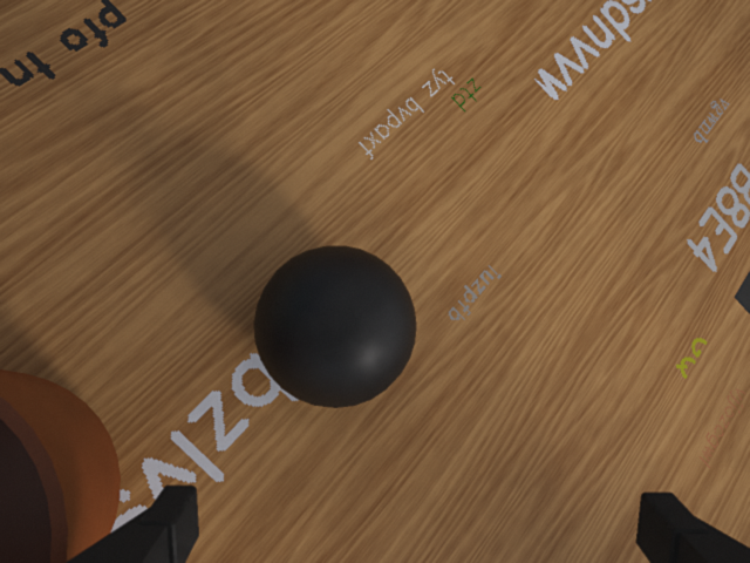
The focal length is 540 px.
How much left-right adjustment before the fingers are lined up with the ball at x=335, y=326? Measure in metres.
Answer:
0.023 to the left
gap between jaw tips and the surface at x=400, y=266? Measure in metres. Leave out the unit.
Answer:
0.130
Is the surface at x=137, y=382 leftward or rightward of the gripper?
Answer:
left
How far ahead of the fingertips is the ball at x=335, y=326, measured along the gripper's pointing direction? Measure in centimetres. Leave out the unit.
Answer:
4.5
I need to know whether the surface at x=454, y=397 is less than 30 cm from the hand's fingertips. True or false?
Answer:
true
